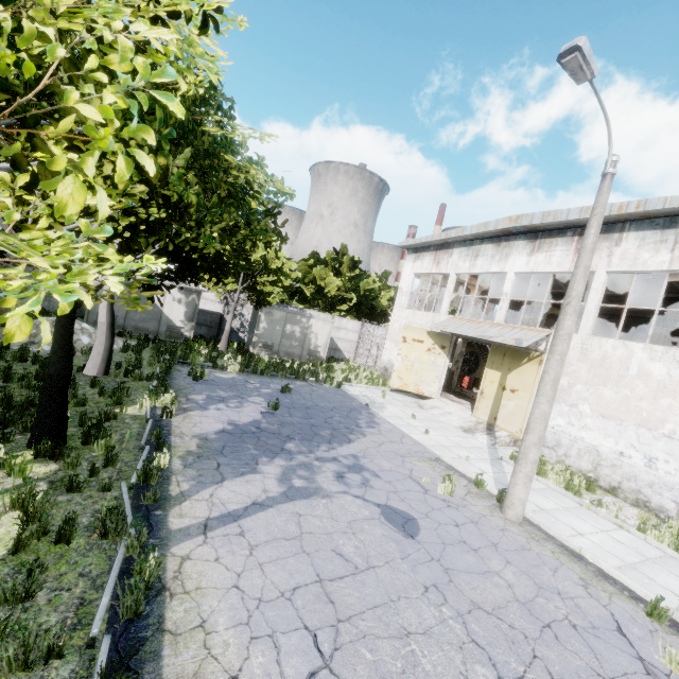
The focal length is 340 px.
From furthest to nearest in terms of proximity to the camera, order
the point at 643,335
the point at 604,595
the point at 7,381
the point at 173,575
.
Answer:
the point at 643,335
the point at 7,381
the point at 604,595
the point at 173,575

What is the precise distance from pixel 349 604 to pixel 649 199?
1554cm

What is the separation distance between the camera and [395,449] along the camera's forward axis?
1135 cm

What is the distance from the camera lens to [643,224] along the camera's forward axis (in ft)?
41.0

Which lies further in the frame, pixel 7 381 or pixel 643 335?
pixel 643 335

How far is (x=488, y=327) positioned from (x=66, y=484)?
16.8 m

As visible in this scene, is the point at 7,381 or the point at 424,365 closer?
the point at 7,381

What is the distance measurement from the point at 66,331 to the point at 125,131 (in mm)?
6577

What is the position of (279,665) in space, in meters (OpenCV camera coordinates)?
(-0.67, 3.63, 3.78)

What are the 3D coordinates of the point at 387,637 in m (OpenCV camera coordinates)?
(0.63, 3.89, 4.44)

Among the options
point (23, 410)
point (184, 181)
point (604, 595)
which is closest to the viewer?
point (184, 181)

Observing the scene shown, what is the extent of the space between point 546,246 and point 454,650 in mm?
16157

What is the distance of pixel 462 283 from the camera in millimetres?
27688

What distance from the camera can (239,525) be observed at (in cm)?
588

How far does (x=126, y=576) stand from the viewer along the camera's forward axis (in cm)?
442

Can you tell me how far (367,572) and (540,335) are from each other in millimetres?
12878

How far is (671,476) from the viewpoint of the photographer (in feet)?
35.0

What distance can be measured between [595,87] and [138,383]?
15.0m

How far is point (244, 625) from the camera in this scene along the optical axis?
13.6 feet

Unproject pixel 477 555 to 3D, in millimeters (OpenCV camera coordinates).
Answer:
(2708, 4223, 6641)

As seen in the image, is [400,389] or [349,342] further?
[349,342]

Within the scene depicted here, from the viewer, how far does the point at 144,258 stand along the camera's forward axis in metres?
2.35

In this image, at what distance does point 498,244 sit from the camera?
18125mm
